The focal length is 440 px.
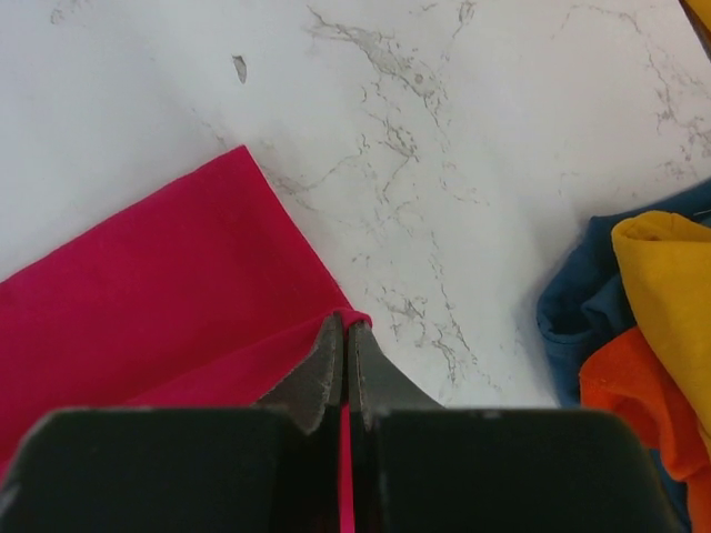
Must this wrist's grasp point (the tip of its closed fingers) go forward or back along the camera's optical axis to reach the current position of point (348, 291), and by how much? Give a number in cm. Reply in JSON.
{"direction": "forward", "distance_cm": 4.6}

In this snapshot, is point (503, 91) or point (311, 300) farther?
point (503, 91)

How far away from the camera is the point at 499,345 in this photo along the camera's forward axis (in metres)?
0.206

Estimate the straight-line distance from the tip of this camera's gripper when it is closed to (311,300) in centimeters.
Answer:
4.2

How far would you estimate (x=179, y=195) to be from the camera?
18.1 cm

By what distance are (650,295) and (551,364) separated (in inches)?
2.14

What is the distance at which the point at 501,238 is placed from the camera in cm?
20.8

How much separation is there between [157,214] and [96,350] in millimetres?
60

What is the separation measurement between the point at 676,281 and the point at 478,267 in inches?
3.01

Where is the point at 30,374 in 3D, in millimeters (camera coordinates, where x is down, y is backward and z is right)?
(42, -169, -127)

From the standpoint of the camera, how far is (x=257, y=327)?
0.603ft

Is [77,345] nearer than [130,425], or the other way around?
[130,425]

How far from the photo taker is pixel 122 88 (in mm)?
182

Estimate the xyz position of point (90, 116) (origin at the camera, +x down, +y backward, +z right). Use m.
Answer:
(-0.063, -0.180, -0.110)

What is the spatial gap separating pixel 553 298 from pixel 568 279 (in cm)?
1.1

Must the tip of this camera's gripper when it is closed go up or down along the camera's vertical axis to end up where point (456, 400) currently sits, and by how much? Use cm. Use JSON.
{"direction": "down", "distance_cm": 4.1}

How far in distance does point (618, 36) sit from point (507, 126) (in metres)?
0.082

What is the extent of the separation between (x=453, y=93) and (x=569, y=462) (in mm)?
203

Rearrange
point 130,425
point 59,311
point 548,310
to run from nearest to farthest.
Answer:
point 130,425
point 59,311
point 548,310

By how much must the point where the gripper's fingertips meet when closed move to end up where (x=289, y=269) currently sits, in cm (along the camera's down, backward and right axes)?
(-2.0, -3.8, -2.5)

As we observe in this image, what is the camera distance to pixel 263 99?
0.192 metres

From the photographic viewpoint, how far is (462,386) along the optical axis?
0.663 ft

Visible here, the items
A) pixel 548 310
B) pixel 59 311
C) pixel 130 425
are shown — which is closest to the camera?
pixel 130 425

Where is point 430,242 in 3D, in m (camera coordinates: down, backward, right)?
(-0.012, -0.202, 0.036)

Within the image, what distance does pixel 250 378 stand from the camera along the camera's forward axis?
17.8 centimetres

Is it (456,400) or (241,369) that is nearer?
(241,369)

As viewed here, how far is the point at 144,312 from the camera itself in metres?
0.177
